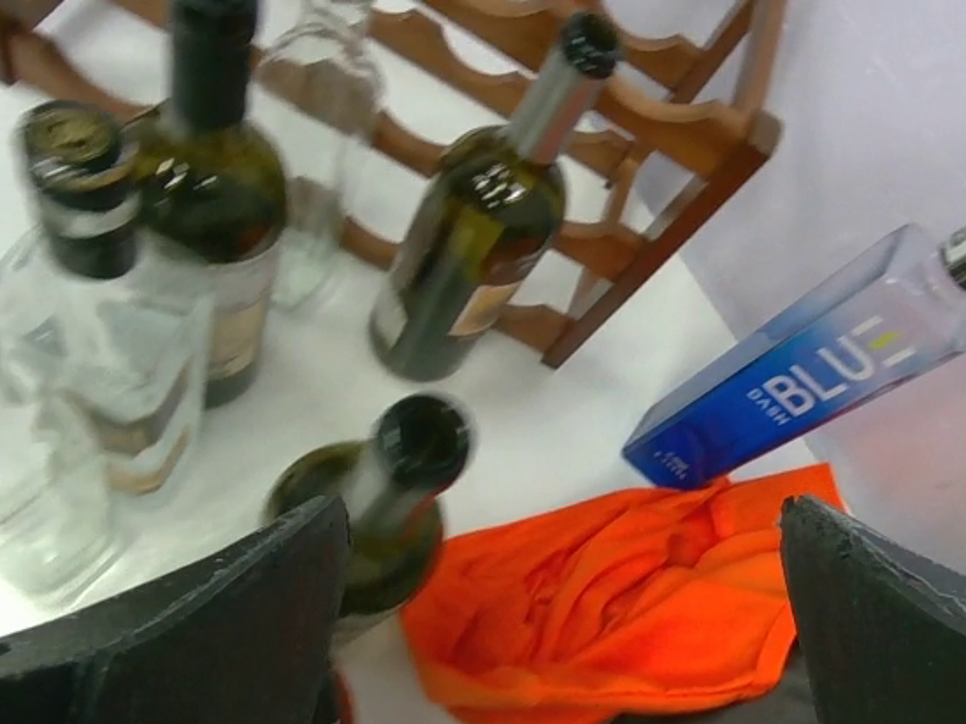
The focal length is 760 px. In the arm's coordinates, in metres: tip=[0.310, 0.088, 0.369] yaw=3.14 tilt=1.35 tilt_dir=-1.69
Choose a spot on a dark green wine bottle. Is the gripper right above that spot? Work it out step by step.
Dark green wine bottle: at (396, 470)
Where the gripper would land: (293, 683)
Error right in the picture ≈ -0.016 m (as if seen from straight overhead; perspective puts the point's pixel right of the landing spot)
Error up in the picture ≈ 0.033 m
Picture right, in the arm's axes = (cos(yaw), sin(yaw)) = (cos(3.14), sin(3.14)) = (-1.000, 0.002)
Picture up, in the arm's axes = (-sin(yaw), cos(yaw)) = (-0.002, -1.000)
Move = error right * picture right + error up * picture up = -0.016 * (-1.000, 0.002) + 0.033 * (-0.002, -1.000) = (0.016, -0.033) m
Goal = tip + move = (0.310, 0.088) + (0.016, -0.033) = (0.326, 0.055) m
Distance to move = sqrt(0.016^2 + (-0.033)^2) = 0.037 m
Lined up (within 0.02 m)? 0.037 >= 0.02, so no
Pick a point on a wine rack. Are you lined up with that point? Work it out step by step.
Wine rack: at (715, 136)
Where the gripper would land: (293, 683)
Error right in the picture ≈ 0.136 m
Error up in the picture ≈ 0.249 m
Picture right, in the arm's axes = (cos(yaw), sin(yaw)) = (cos(3.14), sin(3.14)) = (-1.000, 0.002)
Picture up, in the arm's axes = (-sin(yaw), cos(yaw)) = (-0.002, -1.000)
Move = error right * picture right + error up * picture up = 0.136 * (-1.000, 0.002) + 0.249 * (-0.002, -1.000) = (-0.136, -0.249) m
Goal = tip + move = (0.310, 0.088) + (-0.136, -0.249) = (0.174, -0.161) m
Distance to move = sqrt((-0.136)^2 + (-0.249)^2) = 0.284 m
Lined up (within 0.02 m)? 0.284 >= 0.02, so no
